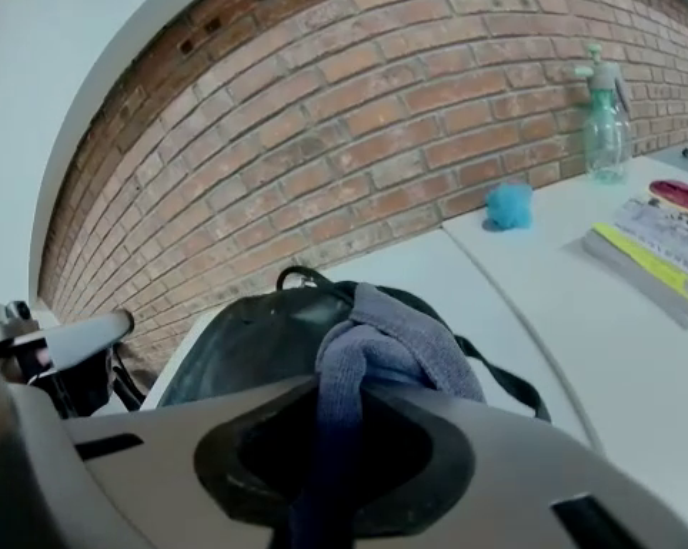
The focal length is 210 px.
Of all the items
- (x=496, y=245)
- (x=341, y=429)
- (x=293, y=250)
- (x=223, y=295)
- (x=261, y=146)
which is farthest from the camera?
(x=223, y=295)

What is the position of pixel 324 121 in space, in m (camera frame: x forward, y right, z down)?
(0.369, -0.037, -0.302)

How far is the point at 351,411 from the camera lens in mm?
90

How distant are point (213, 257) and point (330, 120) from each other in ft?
1.52

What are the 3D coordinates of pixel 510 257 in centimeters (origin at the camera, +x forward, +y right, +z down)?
(29.6, 26.7, -2.6)

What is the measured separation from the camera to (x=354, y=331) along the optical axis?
0.11m

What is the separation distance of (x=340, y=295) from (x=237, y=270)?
0.42m

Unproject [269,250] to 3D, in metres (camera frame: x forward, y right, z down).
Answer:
(0.528, -0.192, -0.062)

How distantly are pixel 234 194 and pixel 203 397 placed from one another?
422 millimetres

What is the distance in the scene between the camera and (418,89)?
32.5 centimetres

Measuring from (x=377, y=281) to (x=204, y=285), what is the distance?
534mm

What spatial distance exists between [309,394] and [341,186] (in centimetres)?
42.6

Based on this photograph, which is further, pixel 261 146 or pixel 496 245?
pixel 261 146

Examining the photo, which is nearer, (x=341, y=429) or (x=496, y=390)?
(x=341, y=429)

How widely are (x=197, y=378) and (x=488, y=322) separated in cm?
38.7

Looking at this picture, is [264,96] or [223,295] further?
[223,295]

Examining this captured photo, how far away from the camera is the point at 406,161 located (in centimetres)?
40.5

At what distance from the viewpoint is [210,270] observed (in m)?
0.57

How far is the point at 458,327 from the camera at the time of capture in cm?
26.4

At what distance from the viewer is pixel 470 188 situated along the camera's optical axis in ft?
1.39

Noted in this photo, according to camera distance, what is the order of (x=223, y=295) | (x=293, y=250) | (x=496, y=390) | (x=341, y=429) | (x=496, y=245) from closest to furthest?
(x=341, y=429)
(x=496, y=390)
(x=496, y=245)
(x=293, y=250)
(x=223, y=295)

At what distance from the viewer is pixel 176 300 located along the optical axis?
2.122 ft

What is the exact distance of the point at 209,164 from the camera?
41.1cm
